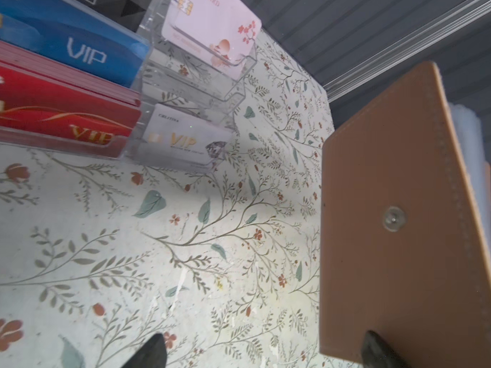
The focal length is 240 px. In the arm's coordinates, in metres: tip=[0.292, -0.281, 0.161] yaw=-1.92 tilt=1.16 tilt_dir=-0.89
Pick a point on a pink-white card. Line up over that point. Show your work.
Pink-white card: pixel (211, 20)
Where the gripper would land: (111, 339)
Offset right in the picture ≈ -0.014 m (as if seen from straight overhead; perspective puts the point's pixel right of the landing spot)
Offset up in the picture ≈ 0.230 m
Picture right, in the arm's axes = (cos(yaw), sin(yaw)) = (cos(-1.92), sin(-1.92)) = (-0.342, -0.940)
Picture up, in the arm's axes = (-sin(yaw), cos(yaw)) = (0.940, -0.342)
Move = offset right × picture right + offset up × picture up = -0.014 × (-0.342, -0.940) + 0.230 × (0.940, -0.342) = (0.221, -0.066) m
New position = tip + move = (0.292, -0.281) + (0.221, -0.066) = (0.513, -0.347) m
Distance to move = √(0.221² + (-0.066)²) = 0.231 m
Lined up already (within 0.02 m)? 0.231 ≥ 0.02, so no
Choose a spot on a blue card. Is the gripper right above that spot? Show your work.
Blue card: pixel (50, 25)
Where the gripper would land: (111, 339)
Offset right in the picture ≈ -0.095 m
Offset up in the picture ≈ 0.157 m
Picture right, in the arm's axes = (cos(yaw), sin(yaw)) = (cos(-1.92), sin(-1.92)) = (-0.342, -0.940)
Picture up, in the arm's axes = (-sin(yaw), cos(yaw)) = (0.940, -0.342)
Move = offset right × picture right + offset up × picture up = -0.095 × (-0.342, -0.940) + 0.157 × (0.940, -0.342) = (0.180, 0.036) m
New position = tip + move = (0.292, -0.281) + (0.180, 0.036) = (0.472, -0.245) m
Distance to move = √(0.180² + 0.036²) = 0.184 m
Lined up (within 0.02 m)? 0.184 ≥ 0.02, so no
